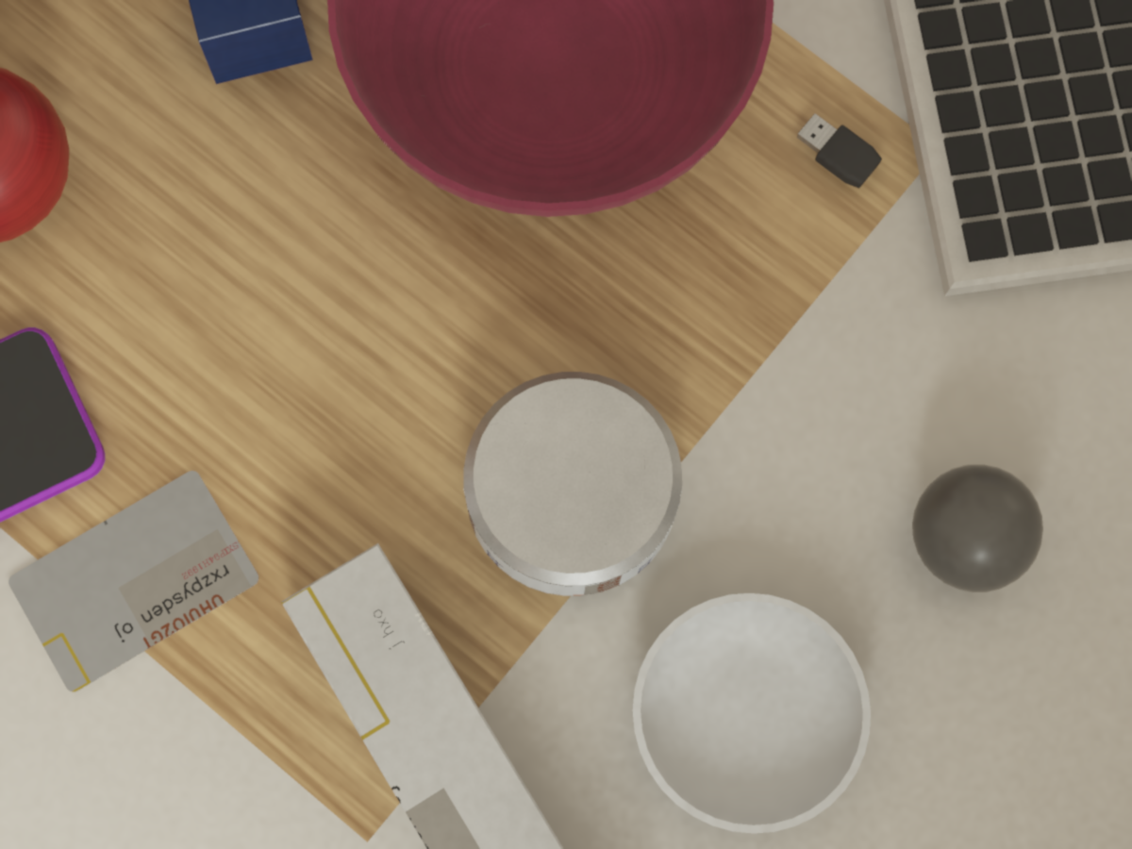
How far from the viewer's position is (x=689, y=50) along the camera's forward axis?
78.6 cm

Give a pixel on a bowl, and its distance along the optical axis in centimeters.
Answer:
(751,713), 73.0 centimeters

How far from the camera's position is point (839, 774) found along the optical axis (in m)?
0.71

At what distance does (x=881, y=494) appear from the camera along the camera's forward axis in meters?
0.76

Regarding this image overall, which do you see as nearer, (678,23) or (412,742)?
(412,742)

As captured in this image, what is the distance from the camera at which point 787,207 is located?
2.573 feet

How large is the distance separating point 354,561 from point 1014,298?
0.967 feet

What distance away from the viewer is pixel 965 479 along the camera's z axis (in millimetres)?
714

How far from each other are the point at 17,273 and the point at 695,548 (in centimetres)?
30.2

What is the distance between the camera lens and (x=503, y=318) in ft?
2.53

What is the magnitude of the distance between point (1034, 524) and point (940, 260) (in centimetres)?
12.4

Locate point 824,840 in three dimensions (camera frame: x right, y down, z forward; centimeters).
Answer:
(10.0, 16.1, 72.3)

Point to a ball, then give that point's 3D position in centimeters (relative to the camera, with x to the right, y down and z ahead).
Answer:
[977, 528], at (15.5, 3.9, 70.3)

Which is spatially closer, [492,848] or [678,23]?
[492,848]

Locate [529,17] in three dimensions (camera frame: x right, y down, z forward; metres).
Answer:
(-0.016, -0.174, 0.799)

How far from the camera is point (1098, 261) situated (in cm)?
76.6

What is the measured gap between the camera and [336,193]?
783 millimetres

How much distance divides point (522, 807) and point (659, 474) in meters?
0.14

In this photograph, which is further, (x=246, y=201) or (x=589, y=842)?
(x=246, y=201)
